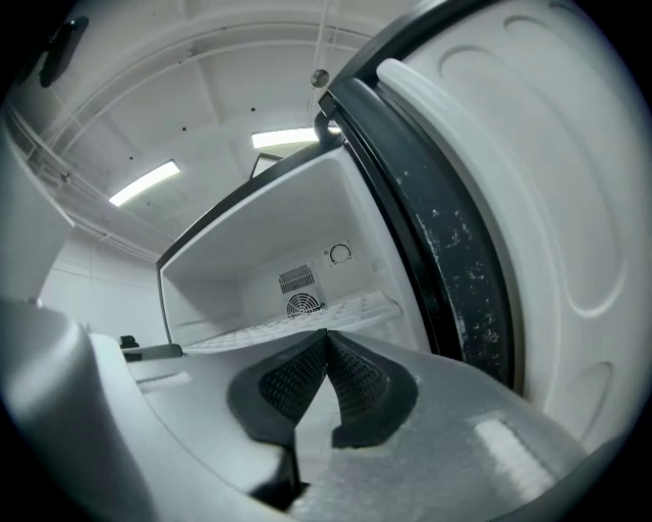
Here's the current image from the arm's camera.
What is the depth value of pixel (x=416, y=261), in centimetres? 6.9 cm
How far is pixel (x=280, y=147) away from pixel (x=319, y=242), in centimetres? 283.8 cm
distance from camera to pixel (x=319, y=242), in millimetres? 327 mm
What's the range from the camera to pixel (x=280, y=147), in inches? 91.1 in
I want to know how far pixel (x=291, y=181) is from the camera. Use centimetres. 14.7 cm
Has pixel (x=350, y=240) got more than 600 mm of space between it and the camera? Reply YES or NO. NO
